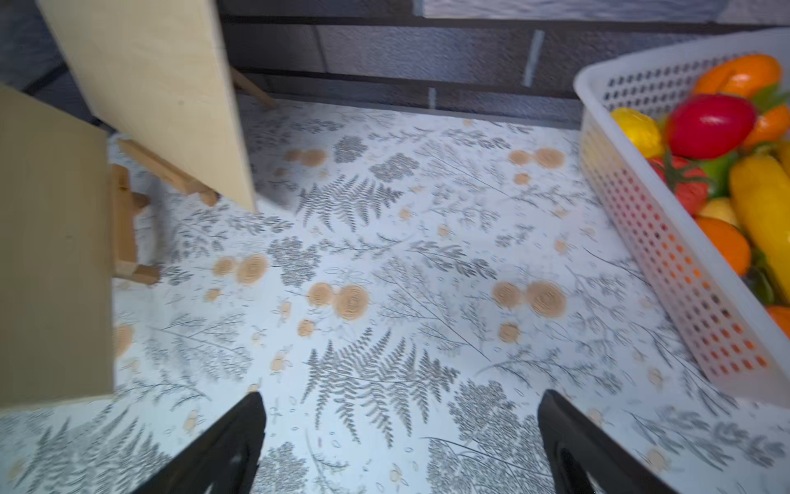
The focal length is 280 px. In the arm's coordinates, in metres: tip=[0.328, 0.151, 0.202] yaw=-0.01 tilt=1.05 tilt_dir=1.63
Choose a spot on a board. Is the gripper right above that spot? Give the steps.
Board: at (144, 50)
Where the gripper would land: (424, 430)
Offset right in the image ≈ -0.285 m
Offset up in the image ≈ 0.324 m
Image right, in the arm's axes = (cos(yaw), sin(yaw)) = (cos(-0.01), sin(-0.01)) = (1.000, -0.010)
Image up, in the arm's axes = (-sin(yaw), cos(yaw)) = (0.010, 1.000)
Move = offset right × image right + offset up × image up = -0.285 × (1.000, -0.010) + 0.324 × (0.010, 1.000) = (-0.282, 0.327) m
Goal = tip + move = (0.328, 0.151) + (-0.282, 0.327) = (0.046, 0.478) m
Distance to move = √((-0.282)² + 0.327²) = 0.432 m
Lined up (within 0.02 m)? 0.432 ≥ 0.02, so no
